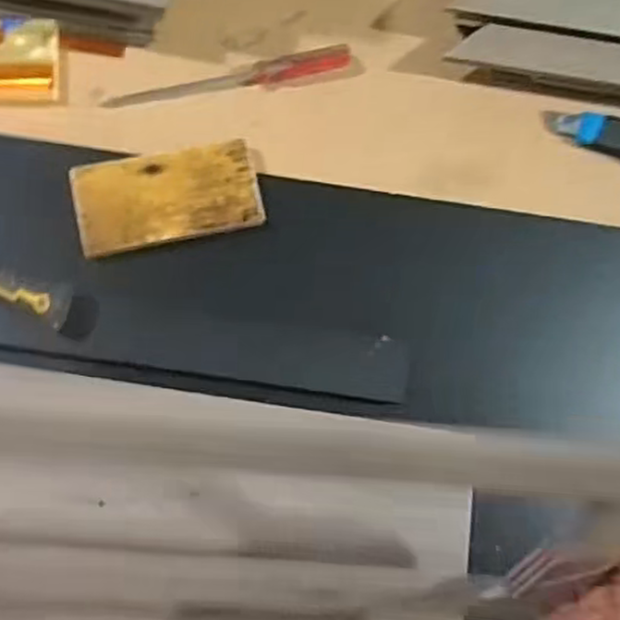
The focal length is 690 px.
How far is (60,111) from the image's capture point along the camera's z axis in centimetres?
57.7

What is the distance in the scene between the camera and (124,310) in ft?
1.85

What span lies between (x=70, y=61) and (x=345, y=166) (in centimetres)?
26.0

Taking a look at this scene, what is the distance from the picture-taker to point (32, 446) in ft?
1.70

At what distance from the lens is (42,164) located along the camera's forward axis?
569 mm

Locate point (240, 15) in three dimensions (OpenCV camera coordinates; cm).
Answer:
(-6.8, -26.5, 62.4)

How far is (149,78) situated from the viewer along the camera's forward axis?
60.2 centimetres

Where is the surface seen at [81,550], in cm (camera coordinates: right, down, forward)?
(-17.9, 18.6, 50.9)

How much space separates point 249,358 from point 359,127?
0.23 meters

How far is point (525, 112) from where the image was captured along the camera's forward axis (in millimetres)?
672

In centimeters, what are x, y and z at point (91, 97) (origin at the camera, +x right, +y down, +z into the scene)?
(-19.6, -18.8, 58.6)

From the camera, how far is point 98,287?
1.809 ft

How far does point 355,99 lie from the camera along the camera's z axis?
0.64 meters

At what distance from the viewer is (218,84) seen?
2.014ft
